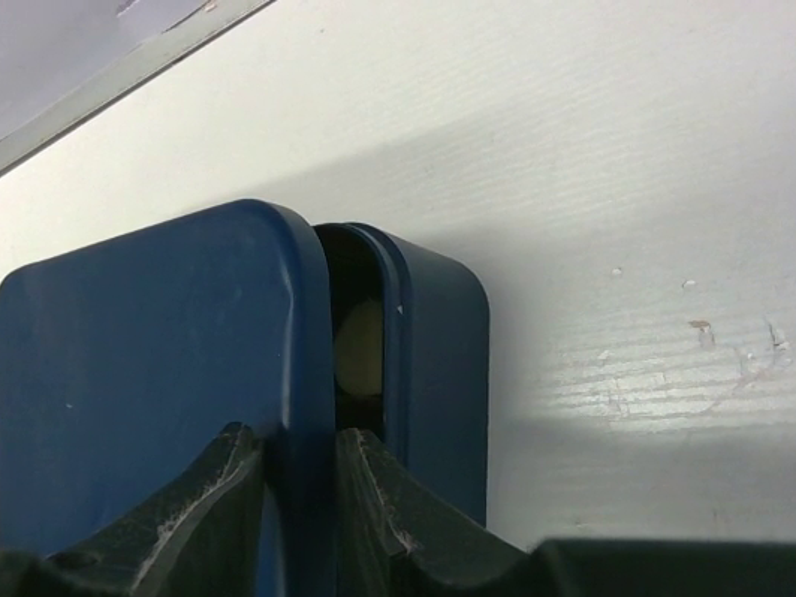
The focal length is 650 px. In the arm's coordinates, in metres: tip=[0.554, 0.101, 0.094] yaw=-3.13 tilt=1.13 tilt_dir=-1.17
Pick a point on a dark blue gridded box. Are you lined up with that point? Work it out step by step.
Dark blue gridded box: at (163, 329)
Going straight down, the gripper lands at: (297, 437)
Error right in the picture ~ -0.045 m
Error up in the picture ~ 0.029 m
Picture right, in the arm's axes = (cos(yaw), sin(yaw)) = (cos(-3.13), sin(-3.13)) = (-1.000, -0.012)
Picture up, in the arm's axes = (-sin(yaw), cos(yaw)) = (0.012, -1.000)
Move = error right * picture right + error up * picture up = -0.045 * (-1.000, -0.012) + 0.029 * (0.012, -1.000) = (0.045, -0.028) m
Goal = tip + move = (0.554, 0.101) + (0.045, -0.028) = (0.599, 0.073) m
Distance to move = sqrt(0.045**2 + (-0.028)**2) = 0.053 m
Lined up (within 0.02 m)? 0.053 >= 0.02, so no
